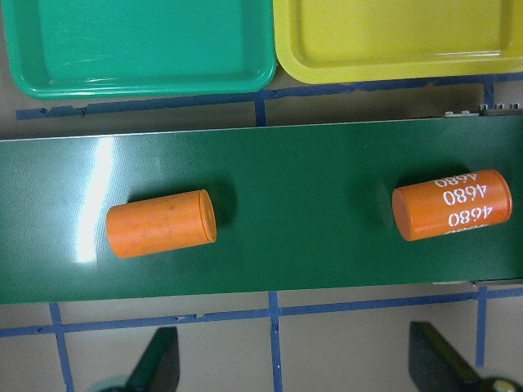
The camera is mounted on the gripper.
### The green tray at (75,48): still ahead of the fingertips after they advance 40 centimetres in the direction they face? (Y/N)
N

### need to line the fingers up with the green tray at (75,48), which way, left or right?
My answer: left.

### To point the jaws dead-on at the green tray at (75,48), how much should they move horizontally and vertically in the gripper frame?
It's 19.9 centimetres to the left and 18.4 centimetres up.

